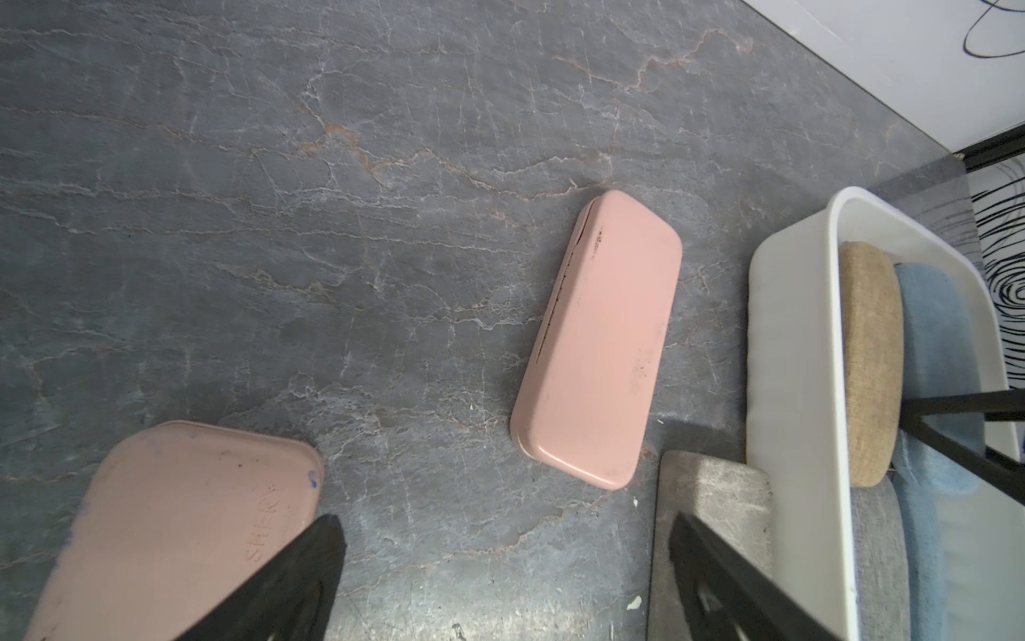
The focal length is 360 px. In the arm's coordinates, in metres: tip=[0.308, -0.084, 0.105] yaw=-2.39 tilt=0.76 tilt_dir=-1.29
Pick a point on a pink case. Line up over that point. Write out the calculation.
Pink case: at (578, 421)
Where the gripper would land: (433, 464)
Offset right in the image ≈ 0.069 m
Offset up in the image ≈ 0.020 m
Image right, in the arm's axes = (cos(yaw), sin(yaw)) = (cos(-2.39), sin(-2.39)) = (-0.731, -0.683)
Image up, in the arm's axes = (-sin(yaw), cos(yaw)) = (0.683, -0.731)
Move = offset right · image right + offset up · image up = 0.069 · (-0.731, -0.683) + 0.020 · (0.683, -0.731) = (-0.037, -0.062) m
Target = tip + move = (0.308, -0.084) + (-0.037, -0.062) = (0.271, -0.146) m
Length of the move = √((-0.037)² + (-0.062)²) = 0.072 m
Already lined up (within 0.02 m)? 0.072 ≥ 0.02, so no
